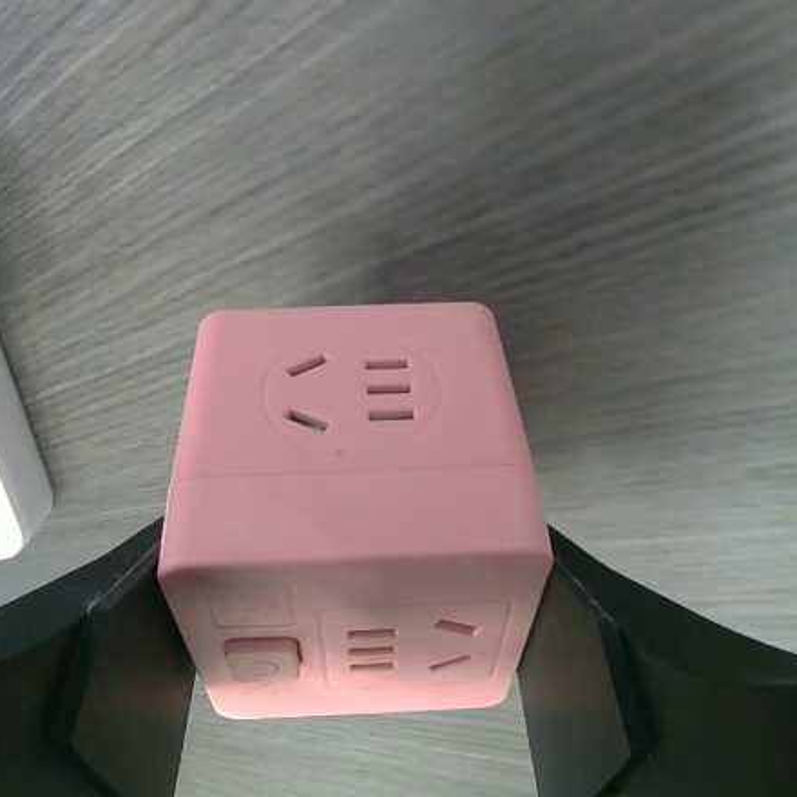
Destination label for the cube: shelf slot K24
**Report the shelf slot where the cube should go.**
Shelf slot K24

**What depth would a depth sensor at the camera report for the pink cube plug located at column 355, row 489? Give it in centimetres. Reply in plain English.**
From the lens, the pink cube plug located at column 355, row 489 is about 10.8 centimetres away.

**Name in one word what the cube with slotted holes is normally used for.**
Power

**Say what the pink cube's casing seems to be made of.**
Hard plastic

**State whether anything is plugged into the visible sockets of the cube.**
Nothing is plugged into the visible sockets.

